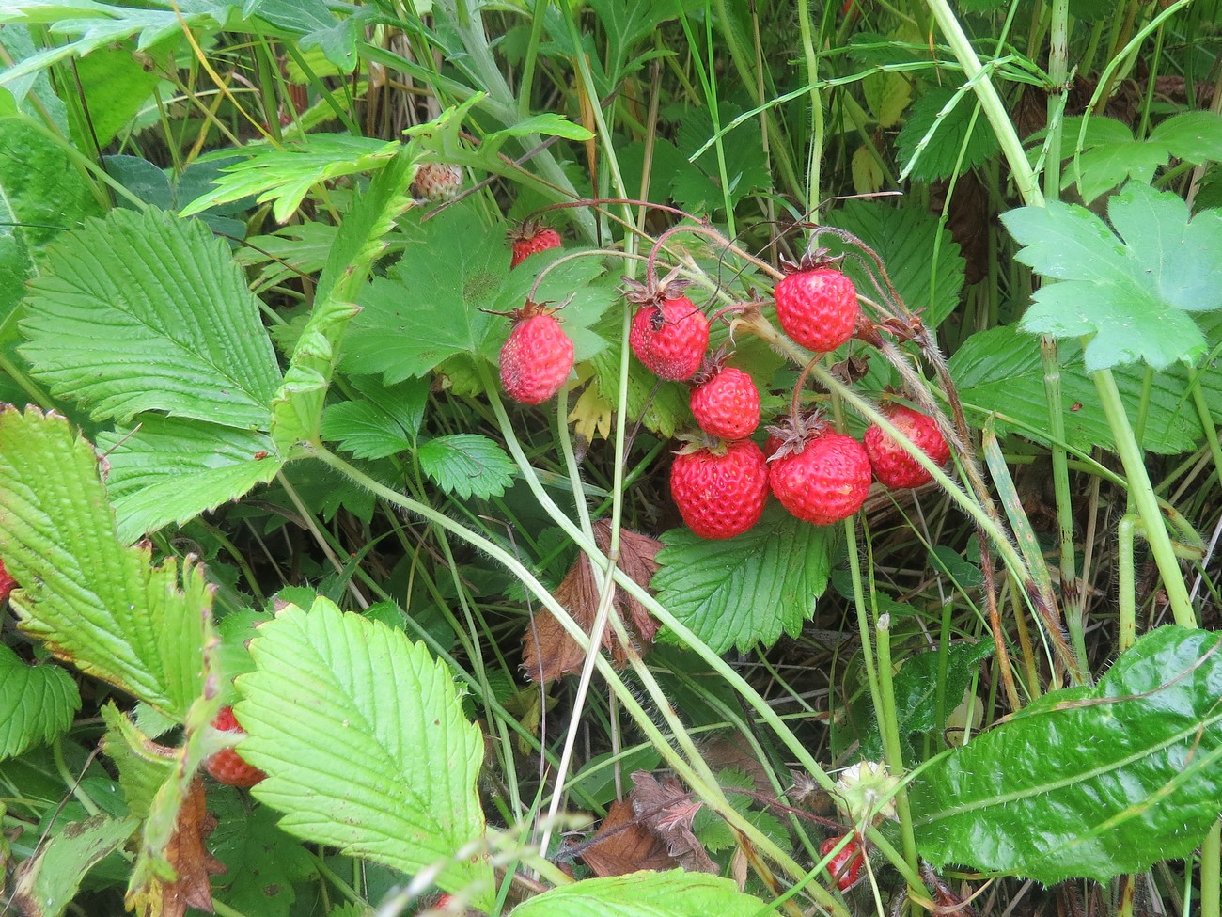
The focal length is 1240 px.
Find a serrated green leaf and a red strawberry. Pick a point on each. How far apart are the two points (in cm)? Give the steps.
Serrated green leaf: pixel (366, 745), depth: about 14.9 cm
Red strawberry: pixel (822, 477), depth: about 17.0 cm
Gap in the image plane: about 6.7 cm
Depth gap = 17.0 - 14.9 = 2.1 cm
Distance = sqrt(gap in the image plane^2 + depth gap^2) = sqrt(6.7^2 + 2.1^2) = 7.0 cm
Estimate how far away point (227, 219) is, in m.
0.226
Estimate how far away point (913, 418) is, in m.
0.177
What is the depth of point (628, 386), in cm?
18.5
